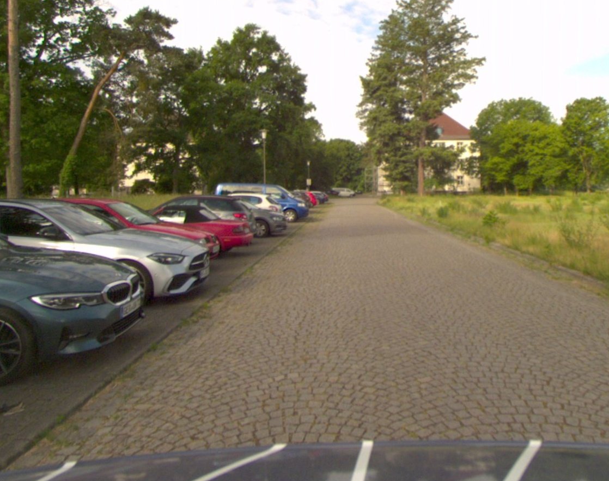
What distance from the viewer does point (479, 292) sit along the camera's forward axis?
770cm

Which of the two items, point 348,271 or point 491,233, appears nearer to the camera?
point 348,271

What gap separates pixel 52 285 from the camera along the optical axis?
5030mm

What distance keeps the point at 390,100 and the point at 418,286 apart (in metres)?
56.9

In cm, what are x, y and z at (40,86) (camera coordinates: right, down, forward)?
(-2352, -1421, 4776)

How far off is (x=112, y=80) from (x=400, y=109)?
33900mm

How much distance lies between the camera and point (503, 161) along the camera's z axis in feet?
225

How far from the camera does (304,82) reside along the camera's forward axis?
242 feet

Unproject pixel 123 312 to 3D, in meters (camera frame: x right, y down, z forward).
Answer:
(-1.69, 0.68, 5.19)

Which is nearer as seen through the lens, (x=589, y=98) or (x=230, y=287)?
(x=230, y=287)

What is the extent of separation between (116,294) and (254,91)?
68785 mm

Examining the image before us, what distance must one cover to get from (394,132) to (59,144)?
126ft

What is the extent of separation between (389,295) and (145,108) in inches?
1808

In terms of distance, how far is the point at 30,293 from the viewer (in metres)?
4.64

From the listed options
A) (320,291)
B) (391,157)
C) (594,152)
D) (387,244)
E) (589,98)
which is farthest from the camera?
(391,157)

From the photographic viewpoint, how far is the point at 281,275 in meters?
10.2

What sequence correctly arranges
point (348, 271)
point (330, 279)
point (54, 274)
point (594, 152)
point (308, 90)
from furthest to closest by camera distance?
1. point (308, 90)
2. point (594, 152)
3. point (348, 271)
4. point (330, 279)
5. point (54, 274)

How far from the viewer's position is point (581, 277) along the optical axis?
328 inches

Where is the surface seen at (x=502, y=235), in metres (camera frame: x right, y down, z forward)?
(6.04, -0.14, 14.25)

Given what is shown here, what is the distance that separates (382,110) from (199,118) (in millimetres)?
23398

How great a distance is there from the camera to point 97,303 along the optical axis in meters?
4.88

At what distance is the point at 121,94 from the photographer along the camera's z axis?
166 ft

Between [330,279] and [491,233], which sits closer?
[330,279]
